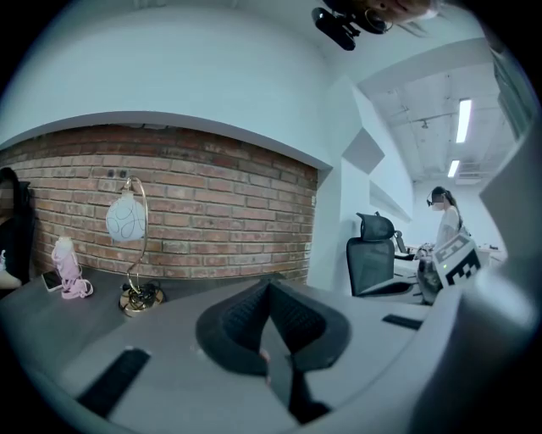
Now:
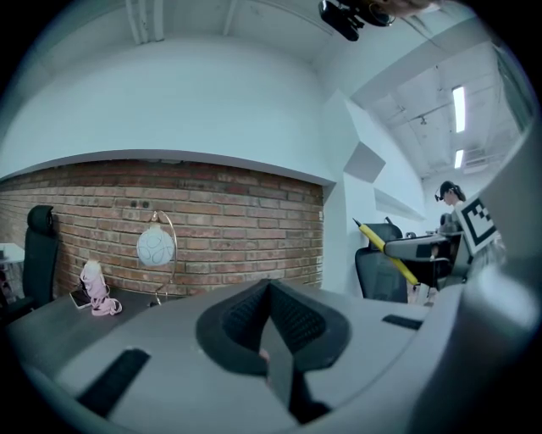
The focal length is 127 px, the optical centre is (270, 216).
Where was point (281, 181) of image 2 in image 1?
[275, 159]
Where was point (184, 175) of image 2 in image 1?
[167, 142]
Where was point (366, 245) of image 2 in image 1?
[358, 235]
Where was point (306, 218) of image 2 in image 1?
[298, 201]
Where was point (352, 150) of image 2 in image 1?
[354, 135]
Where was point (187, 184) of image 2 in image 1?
[170, 152]
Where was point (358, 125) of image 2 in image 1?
[362, 112]
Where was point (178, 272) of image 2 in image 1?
[154, 251]
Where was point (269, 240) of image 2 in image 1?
[257, 221]
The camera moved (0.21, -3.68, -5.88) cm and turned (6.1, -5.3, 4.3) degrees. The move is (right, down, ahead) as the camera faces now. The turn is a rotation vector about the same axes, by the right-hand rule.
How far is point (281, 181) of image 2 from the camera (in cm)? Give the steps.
In image 1: (275, 159)
Lens distortion: small
Corrected for the turn = (275, 159) rotated by (-6.1, 5.3, -4.3) degrees = (283, 174)
Parallax in y = 174 − 181 = -7 px, too small to triangulate
Depth ≈ 76.3 cm
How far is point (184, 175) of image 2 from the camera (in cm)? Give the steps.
In image 1: (167, 142)
Lens distortion: too large to triangulate
Depth ≈ 55.6 cm
